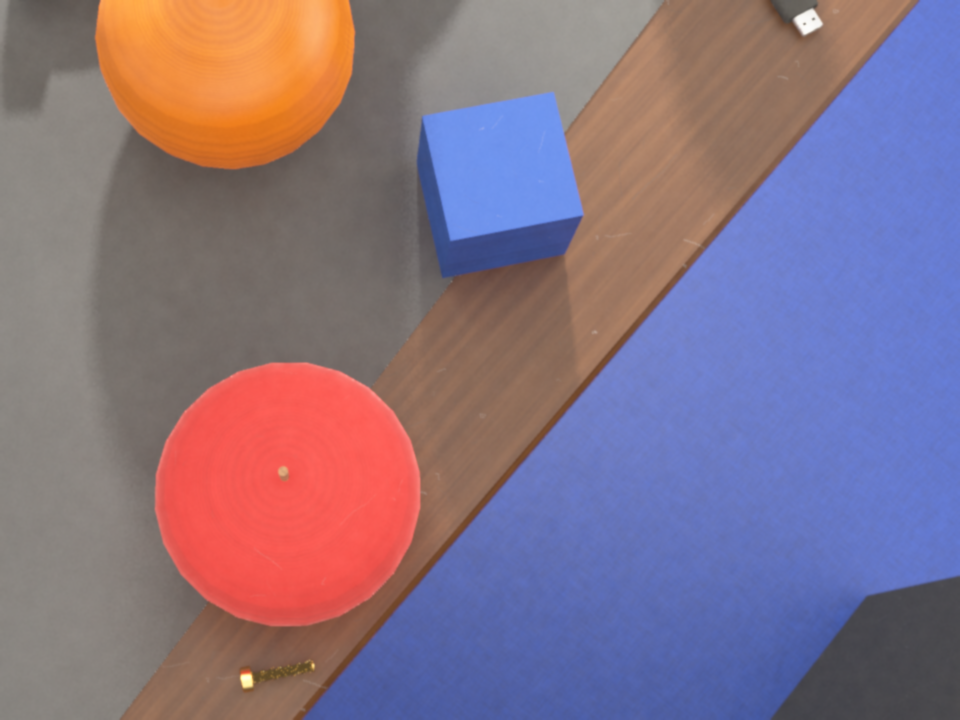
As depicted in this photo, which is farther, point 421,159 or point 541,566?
point 541,566

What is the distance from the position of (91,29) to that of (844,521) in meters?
1.02

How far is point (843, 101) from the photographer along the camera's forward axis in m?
1.49

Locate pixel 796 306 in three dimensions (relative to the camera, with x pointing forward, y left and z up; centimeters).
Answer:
(144.7, -28.3, 4.8)

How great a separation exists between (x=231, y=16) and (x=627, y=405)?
3.253 feet

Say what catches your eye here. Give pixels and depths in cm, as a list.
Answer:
- bolt (271, 674): 48.1 cm

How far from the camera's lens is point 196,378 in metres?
0.50

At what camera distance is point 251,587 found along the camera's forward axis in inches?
17.08

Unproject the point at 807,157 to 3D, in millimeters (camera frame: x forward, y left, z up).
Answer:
(1478, -299, 185)

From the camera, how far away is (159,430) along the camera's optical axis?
49.8 centimetres

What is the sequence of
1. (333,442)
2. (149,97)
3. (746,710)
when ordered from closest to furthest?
(333,442)
(149,97)
(746,710)

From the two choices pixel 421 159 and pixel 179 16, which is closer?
pixel 179 16

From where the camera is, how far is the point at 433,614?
1364 millimetres

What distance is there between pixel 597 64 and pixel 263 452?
18.8cm

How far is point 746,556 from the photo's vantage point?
1396 millimetres

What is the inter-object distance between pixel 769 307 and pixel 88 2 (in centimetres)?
99.9

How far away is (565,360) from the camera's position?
514 millimetres

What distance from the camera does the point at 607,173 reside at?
528mm
